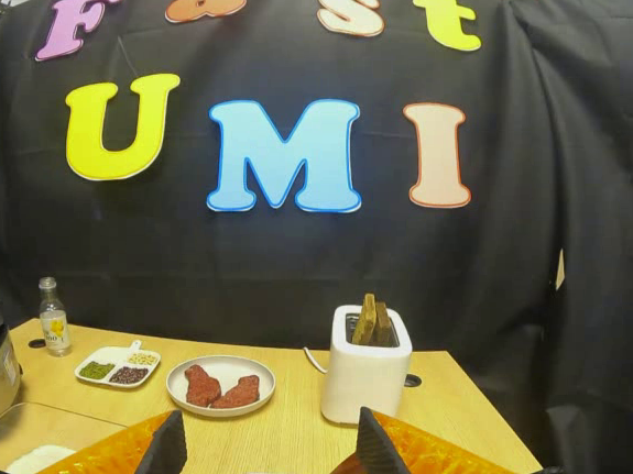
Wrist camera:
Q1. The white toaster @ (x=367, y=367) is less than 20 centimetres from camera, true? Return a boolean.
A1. false

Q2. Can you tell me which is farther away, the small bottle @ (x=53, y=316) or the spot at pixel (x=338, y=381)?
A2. the small bottle @ (x=53, y=316)

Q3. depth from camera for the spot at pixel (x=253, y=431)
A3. about 0.451 metres

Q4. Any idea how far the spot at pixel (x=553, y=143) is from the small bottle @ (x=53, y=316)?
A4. about 1.352 metres

